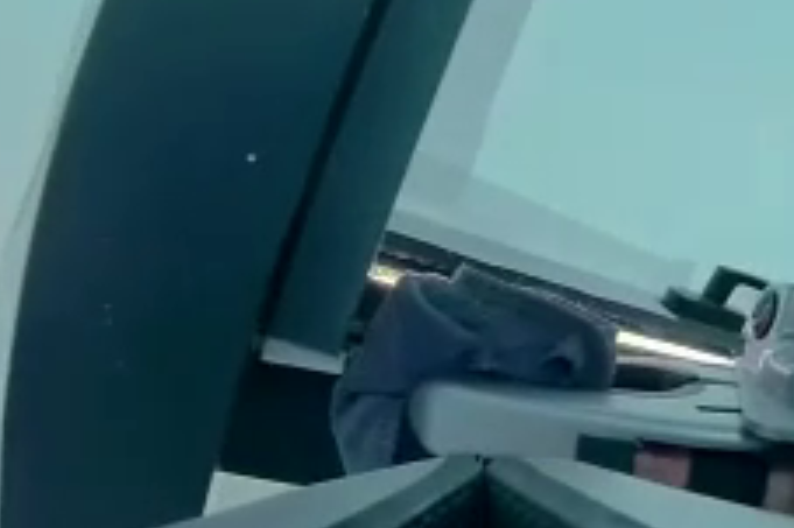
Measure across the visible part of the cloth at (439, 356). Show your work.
Real span ≈ 8.6 cm
Endpoints: (333, 397), (575, 305)
Apparent span = √((575 − 333)² + (397 − 305)²) = 259 px
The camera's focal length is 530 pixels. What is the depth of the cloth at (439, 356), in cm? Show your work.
Distance from the camera = focal length × real span / apparent span = 530 × 8.6 / 259 = 17.6 cm
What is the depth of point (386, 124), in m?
0.20
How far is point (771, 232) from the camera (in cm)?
56.0
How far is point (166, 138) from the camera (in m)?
0.15
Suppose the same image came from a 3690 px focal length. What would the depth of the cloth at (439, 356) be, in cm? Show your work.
Distance from the camera = focal length × real span / apparent span = 3690 × 8.6 / 259 = 122.5 cm
